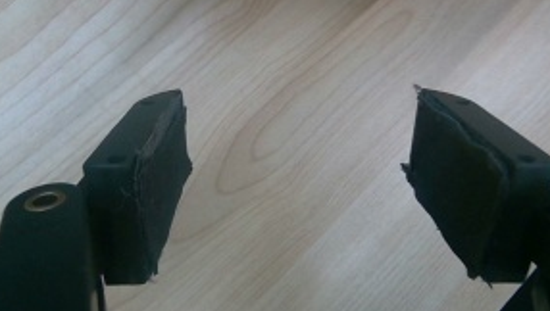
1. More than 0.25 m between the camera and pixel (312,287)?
No.
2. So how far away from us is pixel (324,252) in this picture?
0.191 m.
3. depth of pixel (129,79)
0.189 m.
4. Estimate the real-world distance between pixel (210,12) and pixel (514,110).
0.153 m.
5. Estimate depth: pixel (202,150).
0.190 m.
